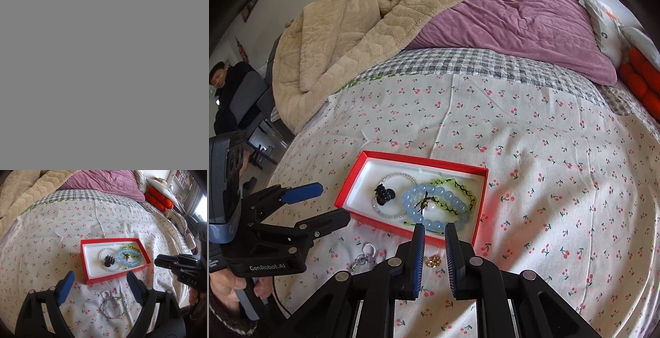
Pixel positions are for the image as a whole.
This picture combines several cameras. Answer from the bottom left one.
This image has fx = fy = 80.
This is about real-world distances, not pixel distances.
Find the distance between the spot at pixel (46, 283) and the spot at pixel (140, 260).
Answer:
~26 cm
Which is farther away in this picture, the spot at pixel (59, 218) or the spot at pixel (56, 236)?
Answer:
The spot at pixel (59, 218)
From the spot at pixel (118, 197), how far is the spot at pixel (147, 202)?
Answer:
~43 cm
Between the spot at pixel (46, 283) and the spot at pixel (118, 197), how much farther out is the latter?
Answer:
~30 cm
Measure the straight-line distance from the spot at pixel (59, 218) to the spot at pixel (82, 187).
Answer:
~35 cm
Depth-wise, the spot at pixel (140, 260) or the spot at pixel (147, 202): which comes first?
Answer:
The spot at pixel (140, 260)
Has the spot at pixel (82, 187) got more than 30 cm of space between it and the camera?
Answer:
Yes
